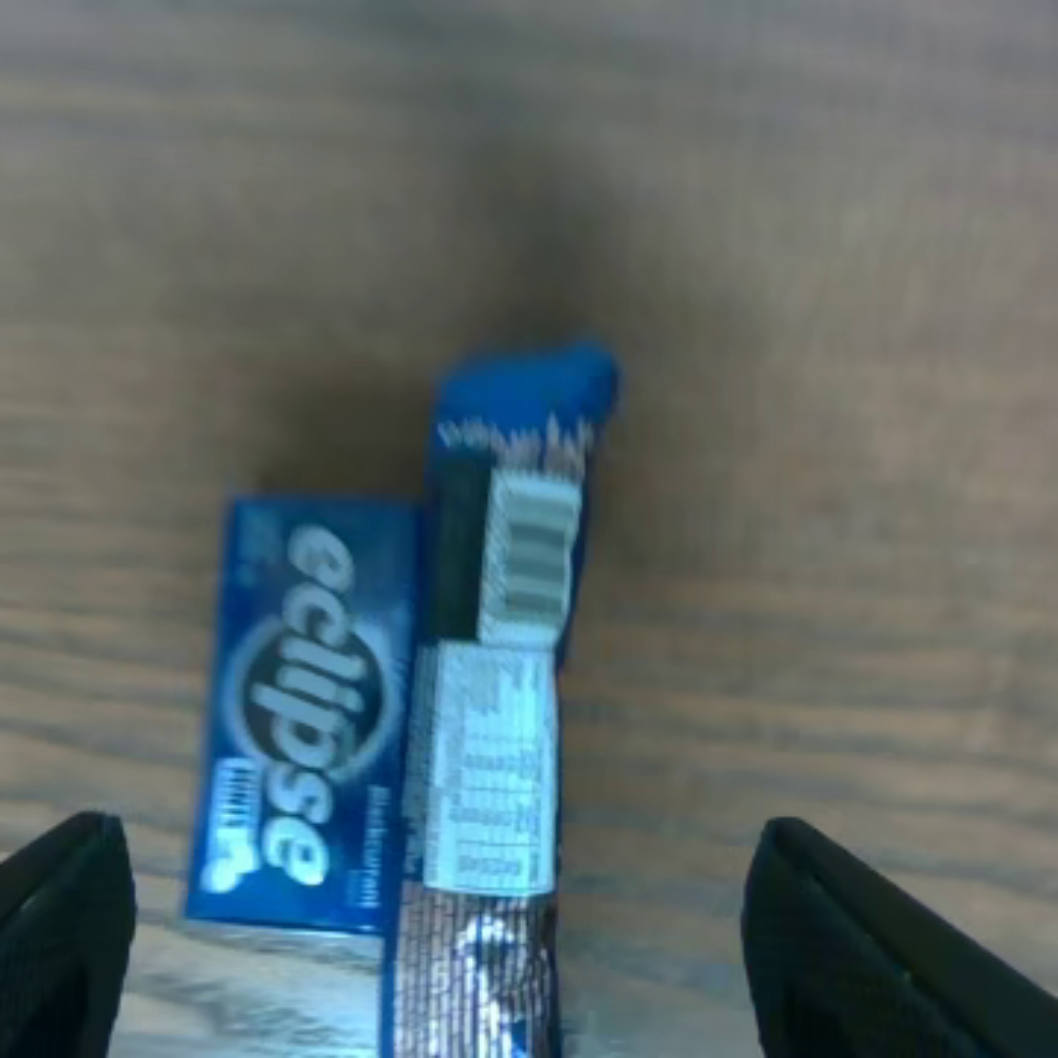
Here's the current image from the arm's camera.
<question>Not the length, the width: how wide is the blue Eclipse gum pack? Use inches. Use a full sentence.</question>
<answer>Measured across, the blue Eclipse gum pack comes to 1.4 inches.</answer>
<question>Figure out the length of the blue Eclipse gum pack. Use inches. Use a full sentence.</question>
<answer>Tip to tip, the blue Eclipse gum pack measures about 3.0 inches.</answer>
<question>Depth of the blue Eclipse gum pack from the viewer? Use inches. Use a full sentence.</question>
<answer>Measured from the camera, the blue Eclipse gum pack is 6.5 inches away.</answer>
